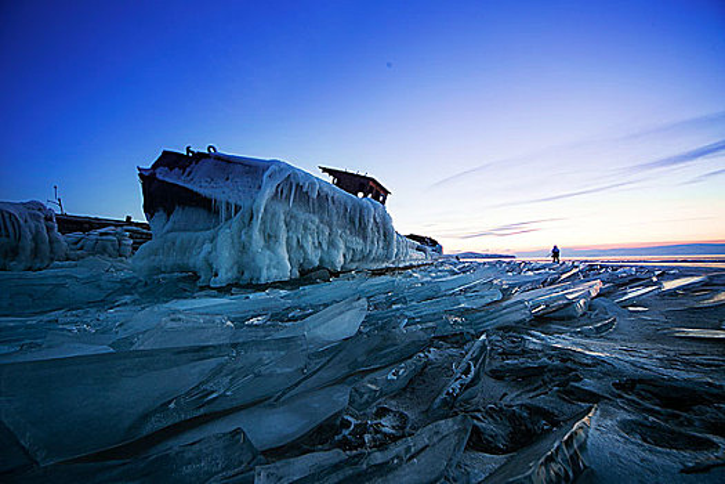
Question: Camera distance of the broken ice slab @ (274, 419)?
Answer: roughly 1113 millimeters

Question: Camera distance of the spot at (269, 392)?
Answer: roughly 1161 millimeters

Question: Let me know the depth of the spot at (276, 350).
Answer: roughly 1221 millimeters

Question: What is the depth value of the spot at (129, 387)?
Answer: roughly 1096 millimeters

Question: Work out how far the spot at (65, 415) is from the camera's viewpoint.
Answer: roughly 1050 millimeters

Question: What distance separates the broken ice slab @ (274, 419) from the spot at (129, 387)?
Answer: roughly 504 millimeters

